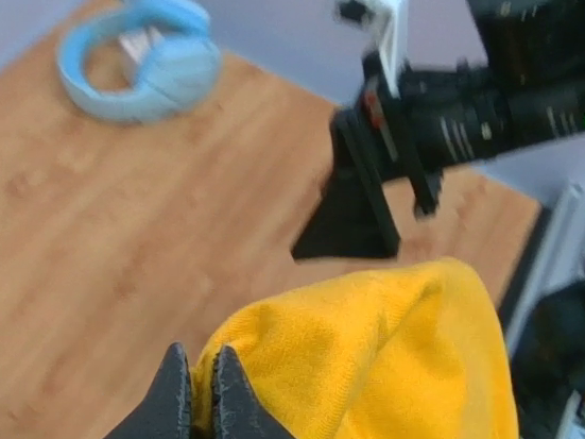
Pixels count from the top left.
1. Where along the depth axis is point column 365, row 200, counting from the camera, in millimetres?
Its depth is about 441 millimetres.
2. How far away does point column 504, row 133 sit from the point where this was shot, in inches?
Estimated at 17 inches.
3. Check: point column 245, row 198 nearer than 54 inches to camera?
yep
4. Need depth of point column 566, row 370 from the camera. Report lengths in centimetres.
Estimated at 66 centimetres.
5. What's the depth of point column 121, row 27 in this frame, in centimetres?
Approximately 97 centimetres.
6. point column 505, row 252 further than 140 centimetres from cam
nope
